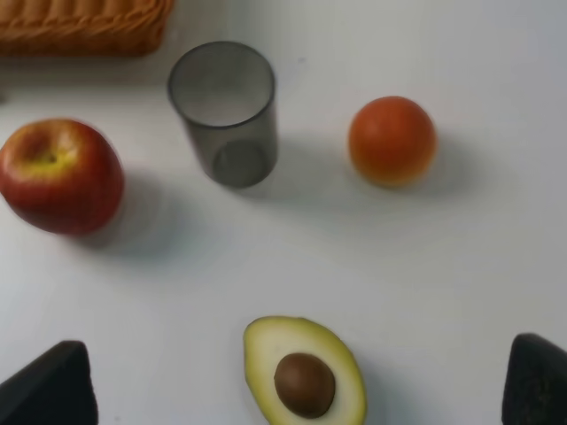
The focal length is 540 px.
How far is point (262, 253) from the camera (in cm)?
39.1
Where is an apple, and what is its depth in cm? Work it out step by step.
Pixel: (61, 175)
Opposite edges: (62, 119), (62, 234)
Size in the image = 234 − 119 = 115 px
Physical size ≈ 7.6 cm
Depth = focal length × physical size / size in the image = 540 × 7.6 / 115 = 35.7 cm
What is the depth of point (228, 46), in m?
0.348
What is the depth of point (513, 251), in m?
0.390
